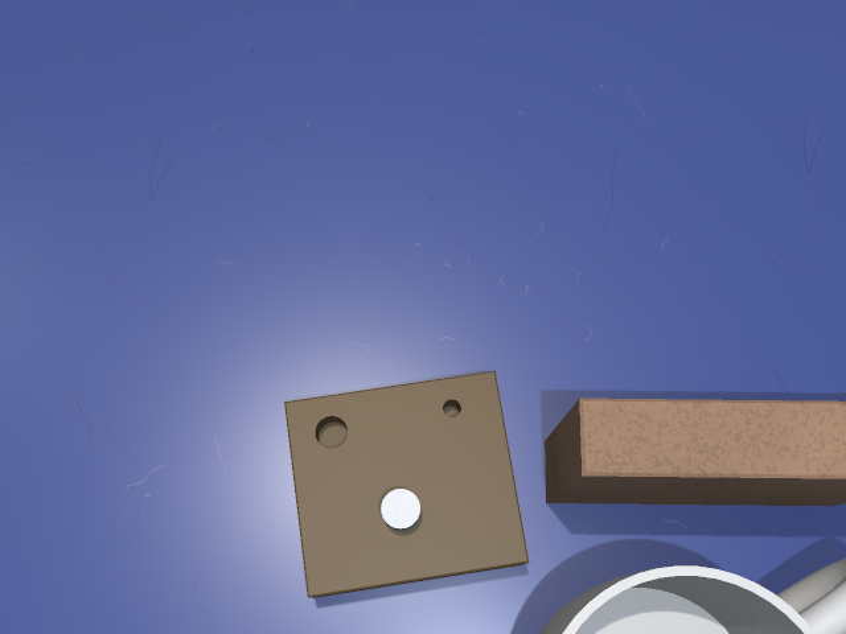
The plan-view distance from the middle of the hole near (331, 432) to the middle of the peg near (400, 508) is 3.0 centimeters.
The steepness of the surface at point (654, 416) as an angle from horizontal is 0 deg.
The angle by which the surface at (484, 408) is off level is 0 deg.
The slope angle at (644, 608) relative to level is 0 deg.
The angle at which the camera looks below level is 74 deg.
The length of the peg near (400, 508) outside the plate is 0.9 centimeters.
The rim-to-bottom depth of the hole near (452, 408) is 1.0 centimeters.
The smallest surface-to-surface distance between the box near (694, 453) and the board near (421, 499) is 1.0 centimeters.
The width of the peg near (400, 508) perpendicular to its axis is 1.1 centimeters.
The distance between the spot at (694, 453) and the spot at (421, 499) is 8.2 centimeters.
